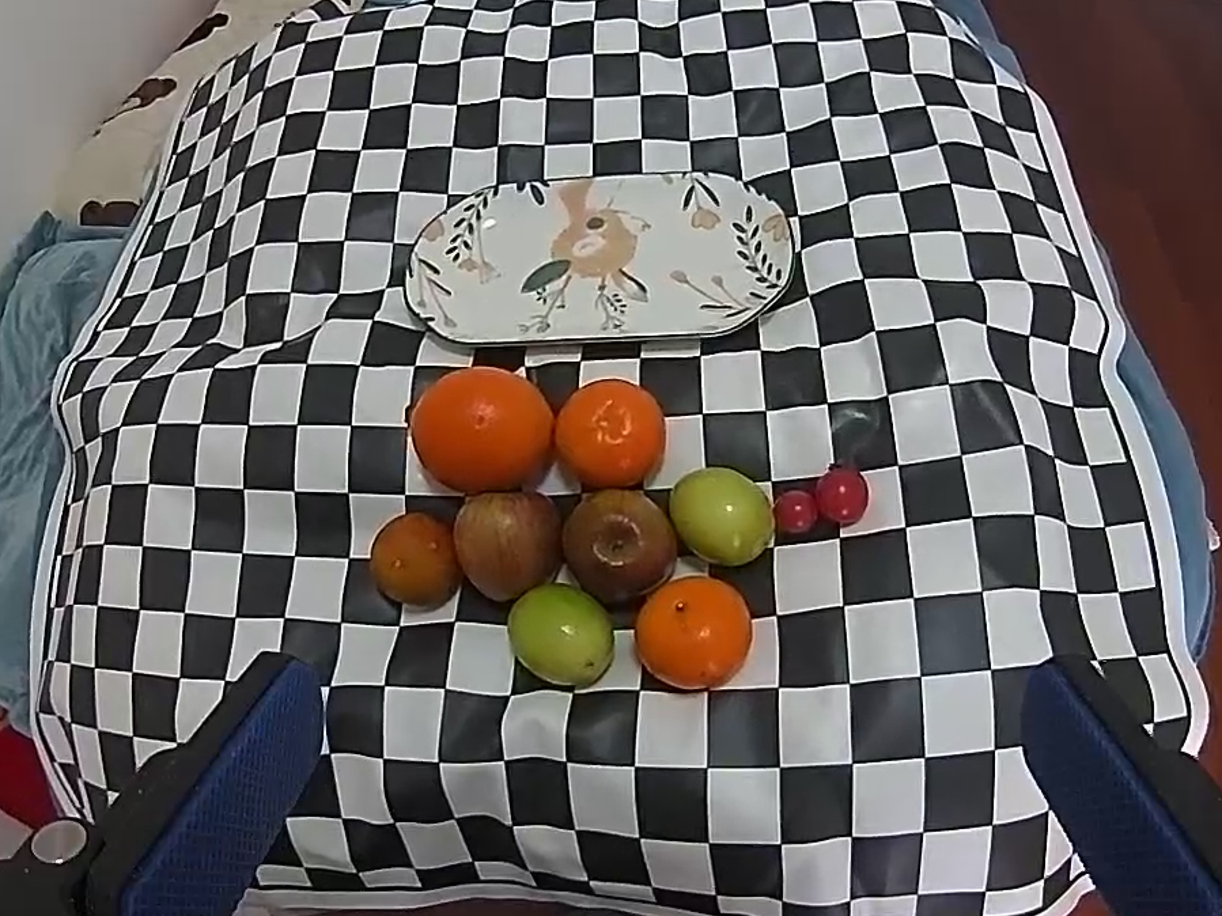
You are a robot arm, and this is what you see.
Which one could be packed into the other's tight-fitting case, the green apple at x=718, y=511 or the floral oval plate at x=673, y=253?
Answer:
the green apple
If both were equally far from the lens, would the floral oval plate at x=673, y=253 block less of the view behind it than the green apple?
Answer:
no
